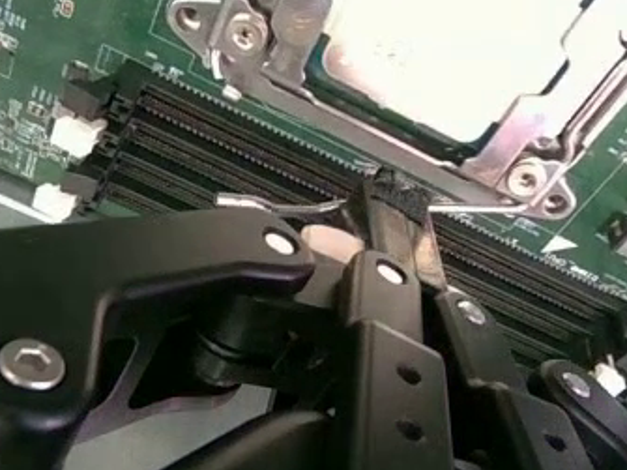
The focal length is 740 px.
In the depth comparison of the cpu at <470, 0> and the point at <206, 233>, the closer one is the point at <206, 233>.
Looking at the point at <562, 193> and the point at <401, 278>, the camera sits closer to the point at <401, 278>.
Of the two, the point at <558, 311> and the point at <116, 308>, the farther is the point at <558, 311>.
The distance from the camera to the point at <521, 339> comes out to 20 cm.
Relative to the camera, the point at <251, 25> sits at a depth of 15 cm.
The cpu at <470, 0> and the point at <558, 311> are 9 cm apart.
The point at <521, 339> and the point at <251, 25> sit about 11 cm from each other.
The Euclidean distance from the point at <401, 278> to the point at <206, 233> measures 3 cm.
